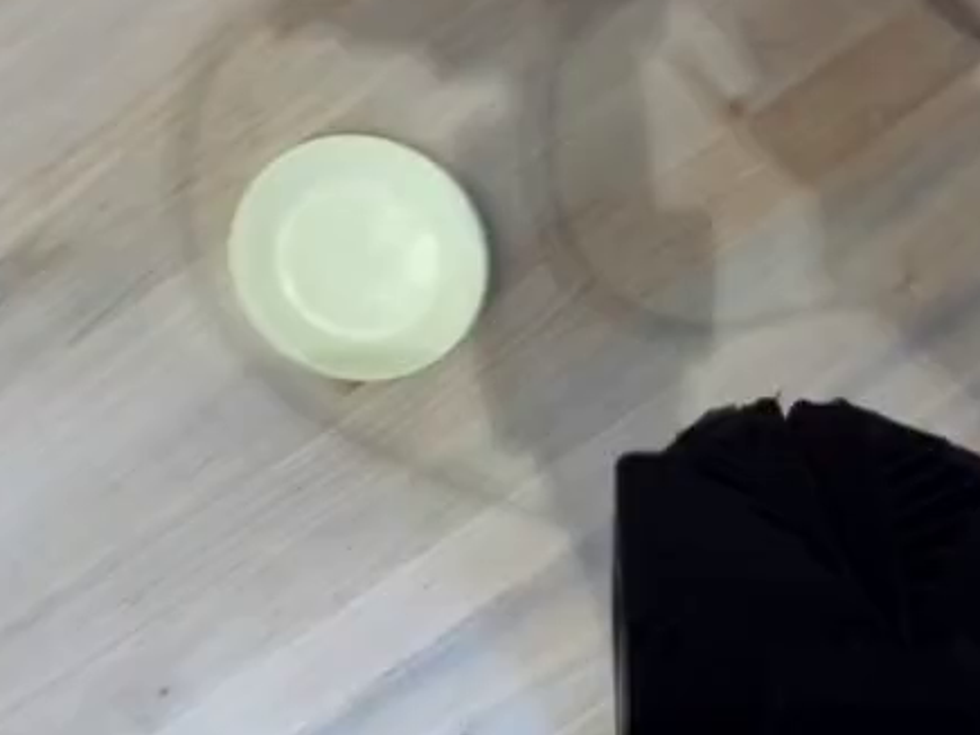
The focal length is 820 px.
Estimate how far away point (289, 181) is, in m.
0.371
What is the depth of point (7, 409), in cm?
38.2
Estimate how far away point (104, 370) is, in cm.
38.5
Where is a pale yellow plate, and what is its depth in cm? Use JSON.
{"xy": [357, 240], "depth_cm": 38.4}
